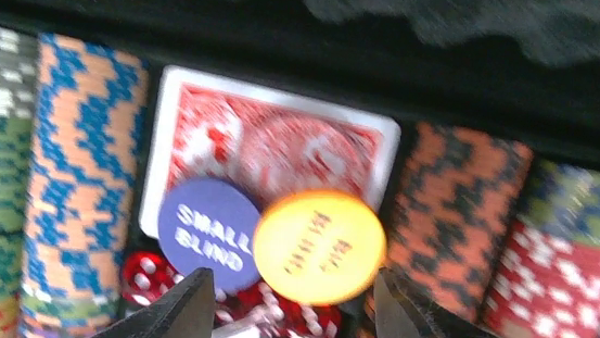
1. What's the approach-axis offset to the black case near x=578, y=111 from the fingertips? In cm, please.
About 4.2 cm
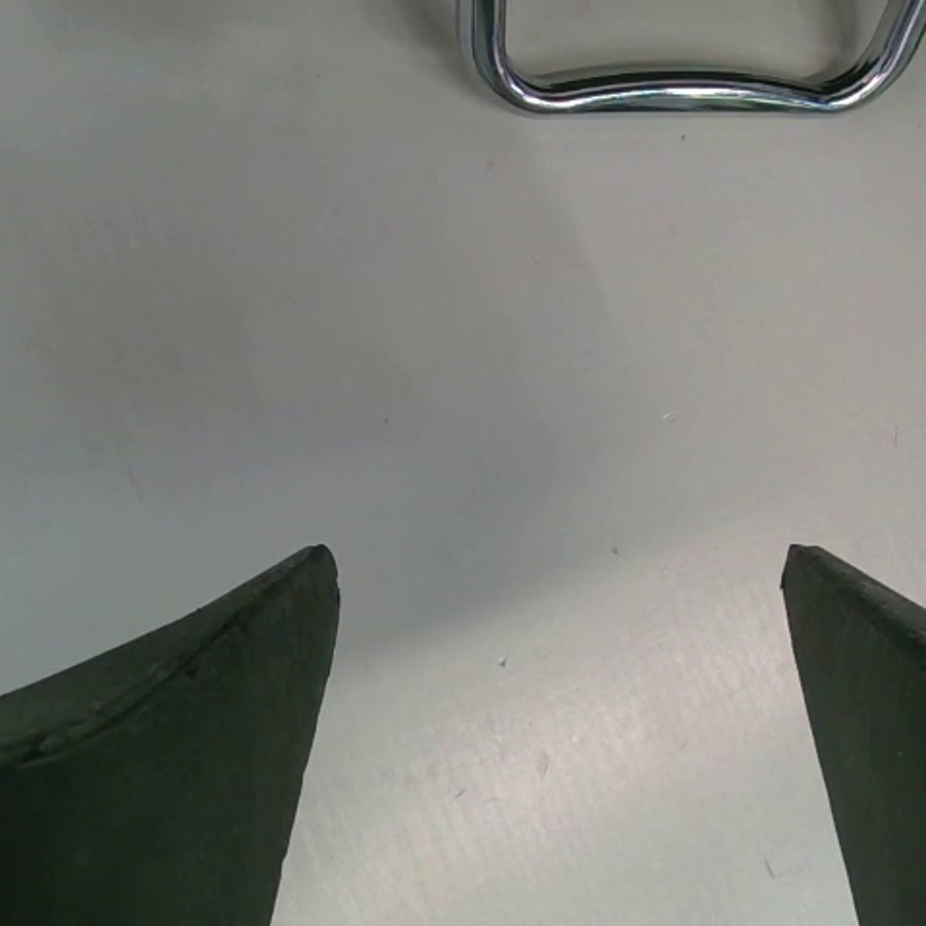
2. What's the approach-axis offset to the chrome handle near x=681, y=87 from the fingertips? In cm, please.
About 11.9 cm
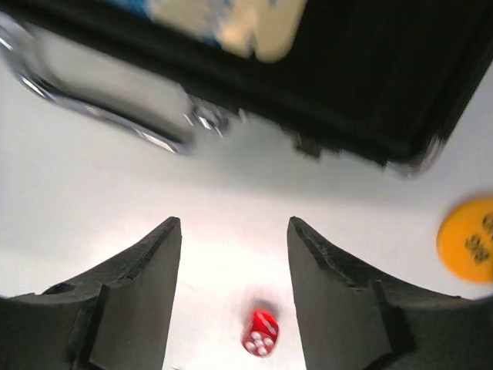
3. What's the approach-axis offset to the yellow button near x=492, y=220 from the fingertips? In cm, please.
About 1.0 cm
